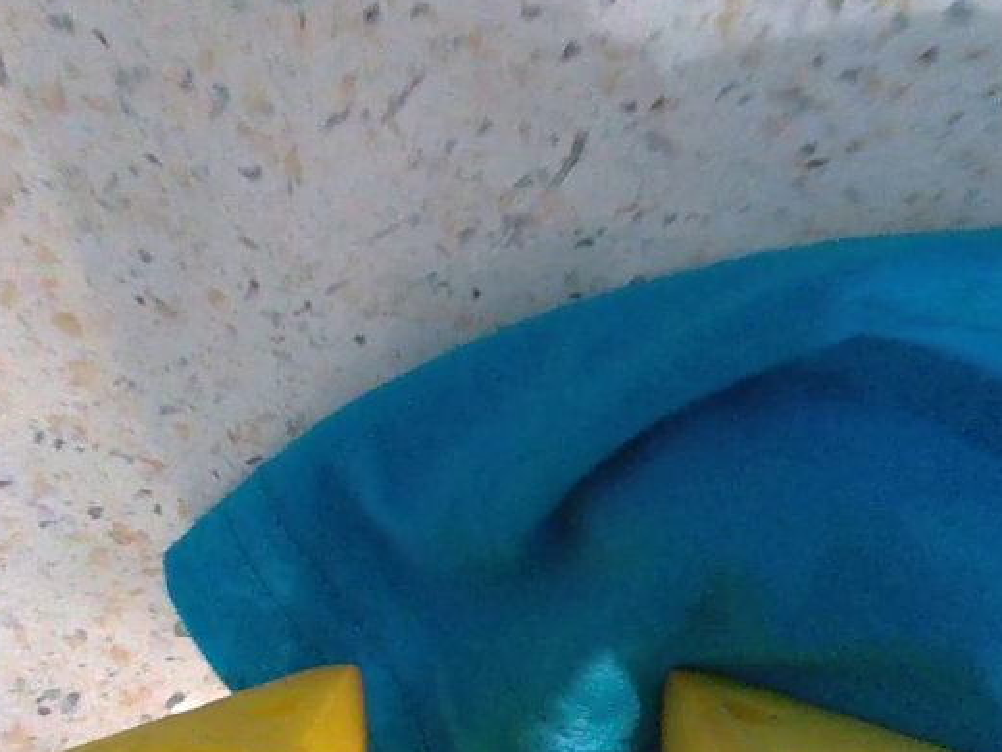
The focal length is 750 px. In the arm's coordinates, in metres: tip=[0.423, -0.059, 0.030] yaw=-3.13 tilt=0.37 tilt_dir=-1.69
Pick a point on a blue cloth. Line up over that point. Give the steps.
Blue cloth: pixel (814, 474)
Spot straight below the gripper: (510, 710)
Error right in the image ~ 0.033 m
Error up in the image ~ 0.031 m
Image right, in the arm's axes = (cos(yaw), sin(yaw)) = (cos(-3.13), sin(-3.13)) = (-1.000, -0.012)
Image up, in the arm's axes = (-sin(yaw), cos(yaw)) = (0.012, -1.000)
Move = error right * image right + error up * image up = 0.033 * (-1.000, -0.012) + 0.031 * (0.012, -1.000) = (-0.033, -0.031) m
New position = tip + move = (0.423, -0.059) + (-0.033, -0.031) = (0.390, -0.090) m
Length of the move = sqrt((-0.033)**2 + (-0.031)**2) = 0.045 m
Already lined up (within 0.02 m)? 0.045 >= 0.02, so no
